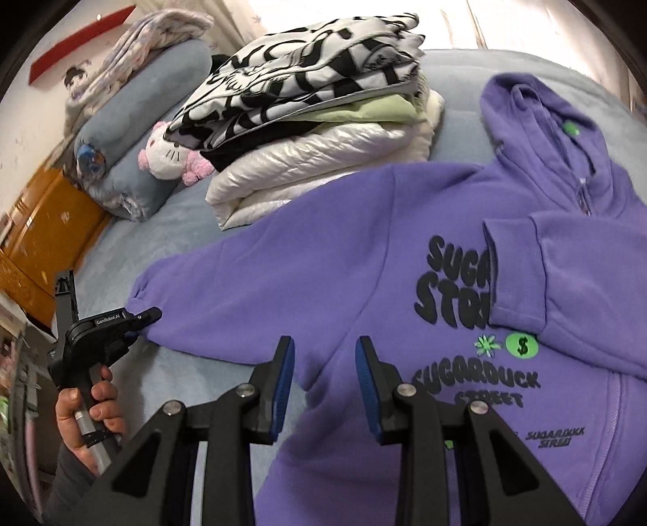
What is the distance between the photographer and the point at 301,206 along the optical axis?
241 mm

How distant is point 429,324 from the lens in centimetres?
15.2

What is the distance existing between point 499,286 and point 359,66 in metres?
0.203

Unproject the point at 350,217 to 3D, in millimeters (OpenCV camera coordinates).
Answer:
(23, -53, 212)

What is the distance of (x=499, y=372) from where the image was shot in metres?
0.118

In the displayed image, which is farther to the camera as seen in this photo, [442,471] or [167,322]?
[167,322]

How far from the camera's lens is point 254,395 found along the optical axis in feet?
0.233

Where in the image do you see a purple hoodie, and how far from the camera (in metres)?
(324,263), 0.215 metres

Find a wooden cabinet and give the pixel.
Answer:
(45, 230)

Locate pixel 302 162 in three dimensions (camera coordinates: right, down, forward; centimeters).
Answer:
(-2.2, -11.4, 22.5)

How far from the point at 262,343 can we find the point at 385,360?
10.0 cm

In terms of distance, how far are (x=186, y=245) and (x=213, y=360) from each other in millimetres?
229

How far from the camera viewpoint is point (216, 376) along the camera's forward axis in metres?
0.202

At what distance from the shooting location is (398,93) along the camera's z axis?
0.534ft

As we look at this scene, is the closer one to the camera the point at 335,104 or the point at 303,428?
the point at 303,428

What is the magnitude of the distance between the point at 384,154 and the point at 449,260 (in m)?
0.112

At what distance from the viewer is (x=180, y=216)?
442 mm

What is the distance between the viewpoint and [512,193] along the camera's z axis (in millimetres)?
173

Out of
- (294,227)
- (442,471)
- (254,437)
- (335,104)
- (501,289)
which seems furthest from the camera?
(294,227)
